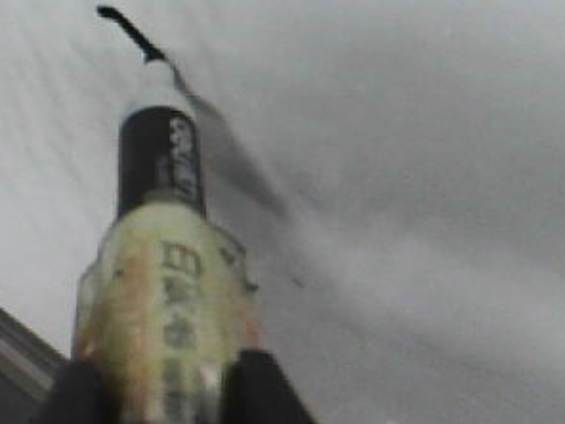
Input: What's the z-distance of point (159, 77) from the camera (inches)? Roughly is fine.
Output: approx. 7 inches
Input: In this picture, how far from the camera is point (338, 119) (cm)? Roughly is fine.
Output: approx. 17 centimetres
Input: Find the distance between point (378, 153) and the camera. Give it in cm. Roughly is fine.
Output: approx. 17 centimetres
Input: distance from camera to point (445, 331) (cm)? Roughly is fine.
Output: approx. 18 centimetres
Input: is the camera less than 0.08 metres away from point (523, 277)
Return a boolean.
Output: false
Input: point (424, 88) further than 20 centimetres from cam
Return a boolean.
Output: false
